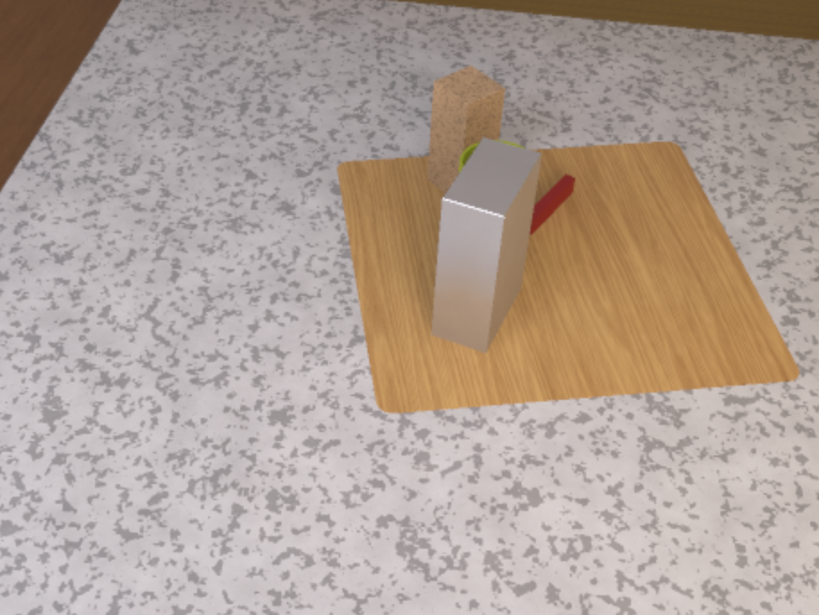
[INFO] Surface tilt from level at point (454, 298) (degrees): 90°
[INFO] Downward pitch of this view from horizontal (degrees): 44°
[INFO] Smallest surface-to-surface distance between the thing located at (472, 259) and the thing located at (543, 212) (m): 0.094 m
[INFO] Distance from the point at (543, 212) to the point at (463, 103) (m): 0.166 m
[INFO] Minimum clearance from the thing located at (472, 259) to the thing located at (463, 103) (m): 0.123 m
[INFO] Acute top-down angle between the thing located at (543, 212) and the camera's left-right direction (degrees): 55°
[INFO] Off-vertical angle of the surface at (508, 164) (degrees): 90°
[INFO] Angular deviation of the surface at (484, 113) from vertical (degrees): 0°
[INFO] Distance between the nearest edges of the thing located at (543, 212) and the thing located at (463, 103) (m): 0.071 m
